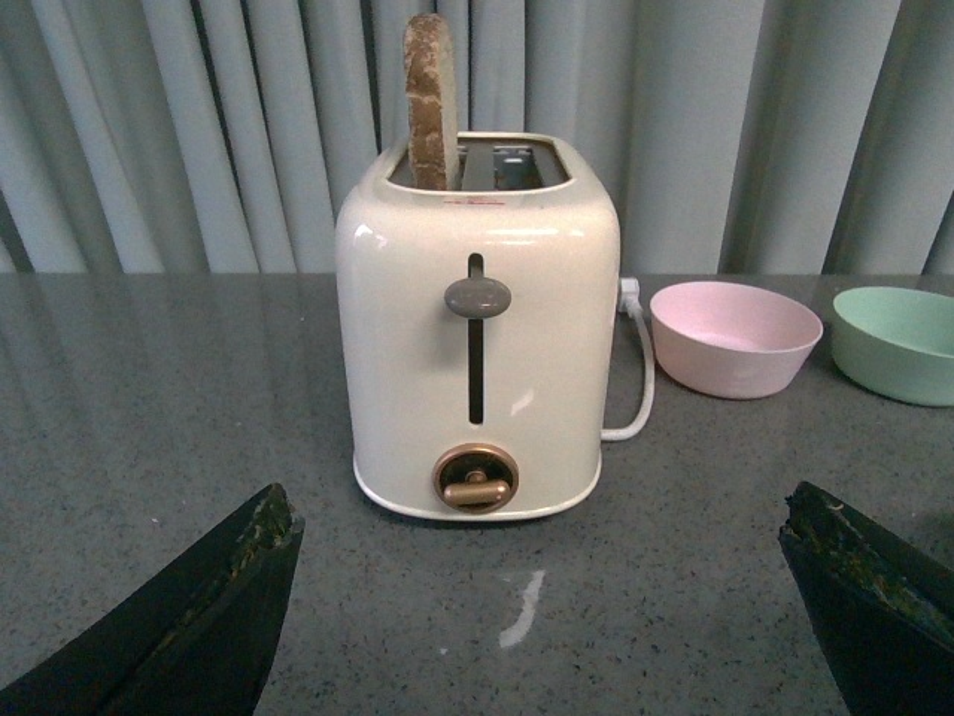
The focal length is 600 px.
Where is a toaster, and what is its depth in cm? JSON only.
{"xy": [479, 287], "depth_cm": 21.2}
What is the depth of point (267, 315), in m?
0.523
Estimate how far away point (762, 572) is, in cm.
27.9
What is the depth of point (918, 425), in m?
0.387
